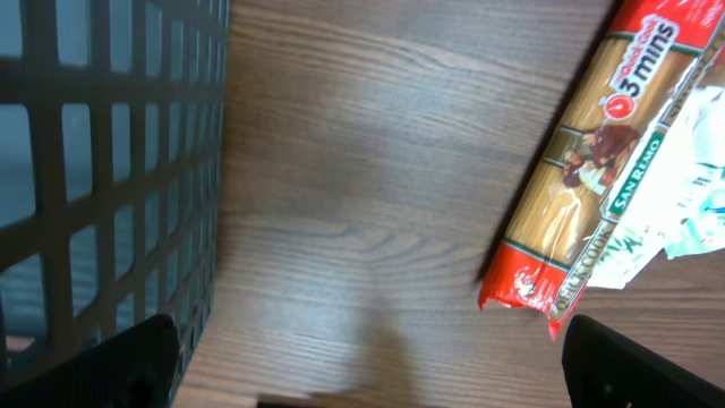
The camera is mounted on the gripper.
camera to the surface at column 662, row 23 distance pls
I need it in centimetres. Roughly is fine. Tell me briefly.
The surface at column 662, row 23 lies at roughly 26 centimetres from the camera.
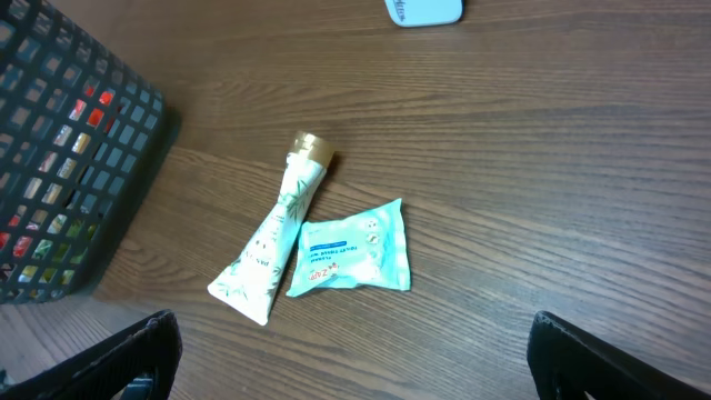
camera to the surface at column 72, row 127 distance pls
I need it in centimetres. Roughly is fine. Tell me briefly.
The surface at column 72, row 127 lies at roughly 45 centimetres from the camera.
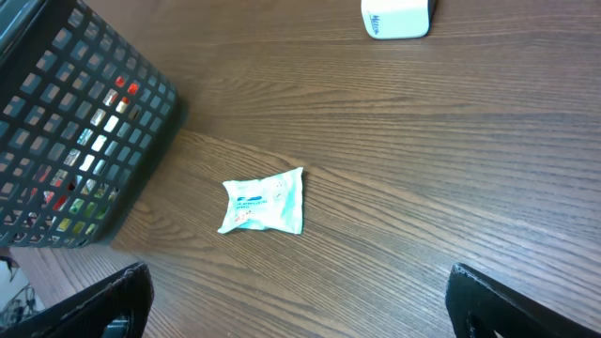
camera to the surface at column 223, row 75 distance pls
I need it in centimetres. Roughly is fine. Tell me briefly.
The surface at column 223, row 75 lies at roughly 61 centimetres from the camera.
